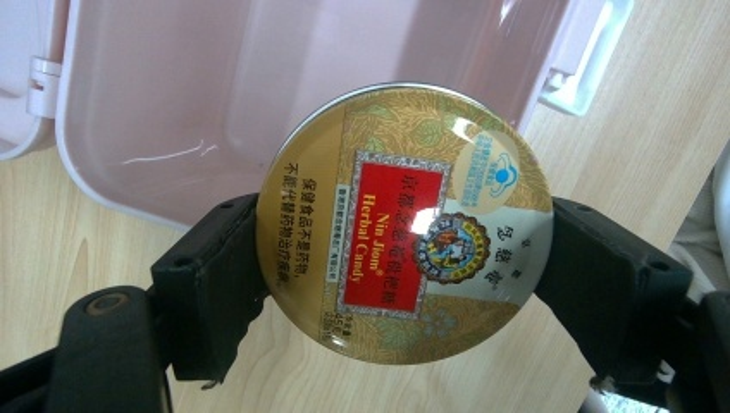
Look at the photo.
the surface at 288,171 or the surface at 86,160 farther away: The surface at 86,160.
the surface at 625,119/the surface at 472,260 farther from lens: The surface at 625,119.
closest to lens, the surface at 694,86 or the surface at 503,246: The surface at 503,246.
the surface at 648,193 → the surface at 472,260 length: 23.4 centimeters.
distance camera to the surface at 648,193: 25.1 centimeters.
